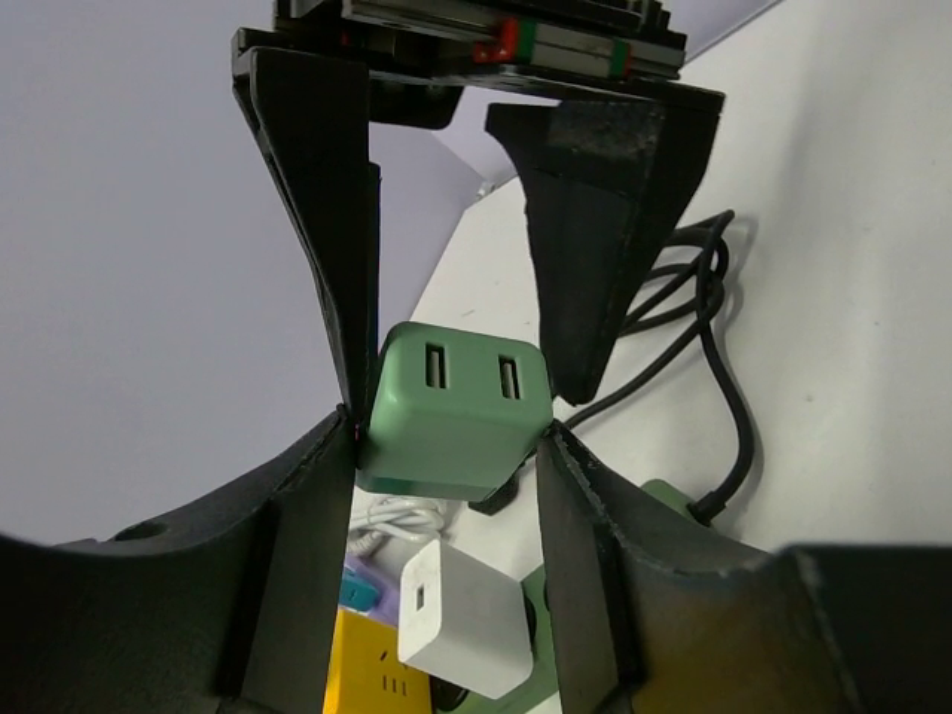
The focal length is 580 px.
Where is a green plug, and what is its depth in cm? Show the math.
Position in the image: (448, 417)
Opposite edges: (373, 403), (542, 432)
Size in the image = √((542 - 373)² + (432 - 403)²) = 171 px
Real size ≈ 3.9 cm
Depth = focal length · real size / size in the image = 580 · 3.9 / 171 = 13.2 cm
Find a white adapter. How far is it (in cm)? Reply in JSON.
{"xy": [461, 616], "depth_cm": 25.8}
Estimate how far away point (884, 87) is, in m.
0.343
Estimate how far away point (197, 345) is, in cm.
64.0
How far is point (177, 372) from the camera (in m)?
0.625
